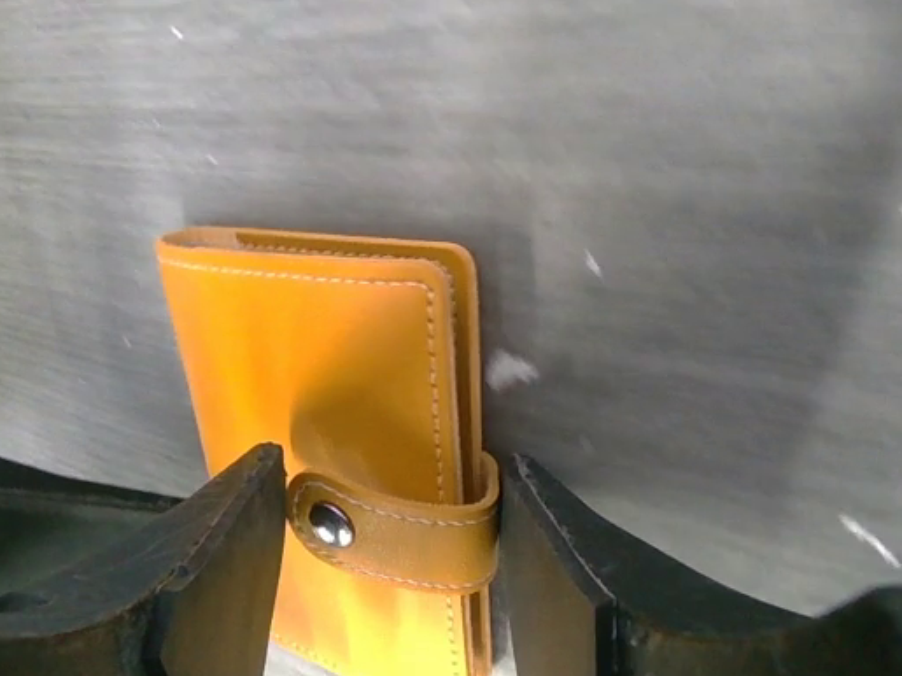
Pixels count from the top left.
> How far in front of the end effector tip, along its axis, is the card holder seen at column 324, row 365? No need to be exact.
1 cm.
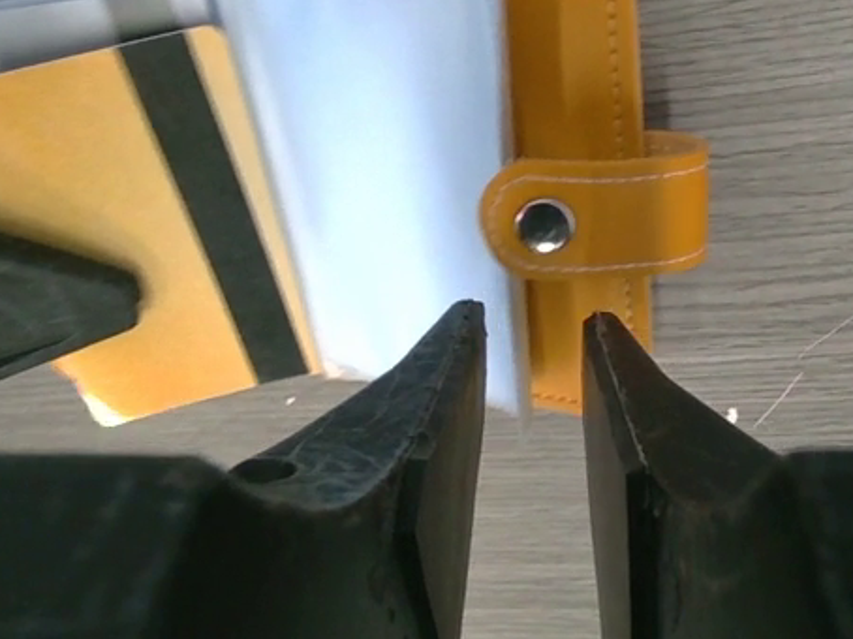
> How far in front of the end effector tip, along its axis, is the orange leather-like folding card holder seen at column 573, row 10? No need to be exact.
4 cm.
